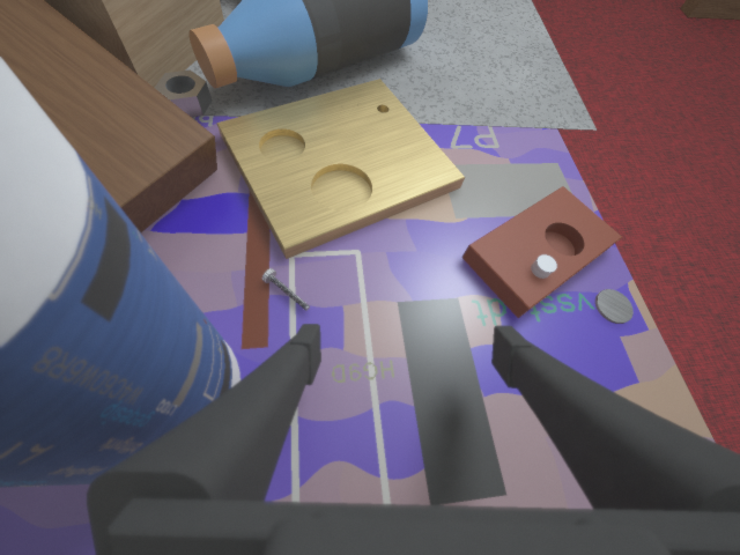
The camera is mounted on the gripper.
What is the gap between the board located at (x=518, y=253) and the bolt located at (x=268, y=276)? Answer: about 0.085 m
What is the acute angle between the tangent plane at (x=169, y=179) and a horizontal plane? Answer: about 74°
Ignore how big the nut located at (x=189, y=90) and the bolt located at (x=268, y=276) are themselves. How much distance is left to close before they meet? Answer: about 0.123 m
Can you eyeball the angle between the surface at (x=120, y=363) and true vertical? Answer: about 0°
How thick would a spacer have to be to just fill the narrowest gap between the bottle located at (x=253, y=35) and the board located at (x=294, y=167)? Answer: about 0.013 m
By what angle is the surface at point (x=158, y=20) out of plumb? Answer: about 0°
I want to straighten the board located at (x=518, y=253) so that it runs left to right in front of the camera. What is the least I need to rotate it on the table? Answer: about 36°
